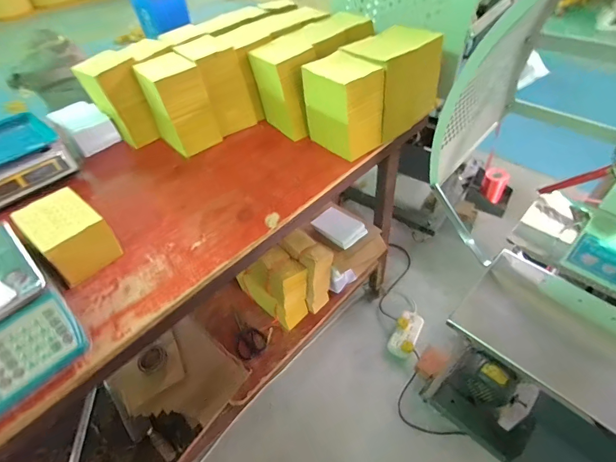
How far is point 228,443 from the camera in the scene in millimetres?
1198

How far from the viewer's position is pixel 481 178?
172.3 centimetres

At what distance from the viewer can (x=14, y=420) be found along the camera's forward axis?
1.682 feet

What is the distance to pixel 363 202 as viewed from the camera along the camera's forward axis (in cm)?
178.0

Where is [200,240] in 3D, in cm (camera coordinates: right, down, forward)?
(-22.4, 1.9, 73.1)

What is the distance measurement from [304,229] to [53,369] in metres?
0.81

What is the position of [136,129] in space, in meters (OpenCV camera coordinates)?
(-0.472, -0.279, 0.964)

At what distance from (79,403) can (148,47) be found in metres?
1.07

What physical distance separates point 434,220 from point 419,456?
3.061 feet

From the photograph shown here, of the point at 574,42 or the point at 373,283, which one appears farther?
the point at 373,283

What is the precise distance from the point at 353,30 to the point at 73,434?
136.3 centimetres

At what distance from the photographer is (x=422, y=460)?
46.96 inches

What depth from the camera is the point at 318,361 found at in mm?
1361

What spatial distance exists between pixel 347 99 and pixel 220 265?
17.36 inches

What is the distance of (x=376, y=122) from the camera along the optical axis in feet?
2.83

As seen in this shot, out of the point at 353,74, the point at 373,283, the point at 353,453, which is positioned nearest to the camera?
the point at 353,74

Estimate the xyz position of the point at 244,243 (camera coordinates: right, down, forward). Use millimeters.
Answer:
(-129, 26, 711)

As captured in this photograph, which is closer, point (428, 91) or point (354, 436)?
point (428, 91)

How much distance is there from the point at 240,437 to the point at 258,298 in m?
0.49

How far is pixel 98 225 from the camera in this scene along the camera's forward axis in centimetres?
66.8

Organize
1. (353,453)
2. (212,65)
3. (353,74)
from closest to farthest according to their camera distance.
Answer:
(353,74) → (212,65) → (353,453)

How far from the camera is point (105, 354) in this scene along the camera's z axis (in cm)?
57.2

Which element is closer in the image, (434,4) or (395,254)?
(434,4)
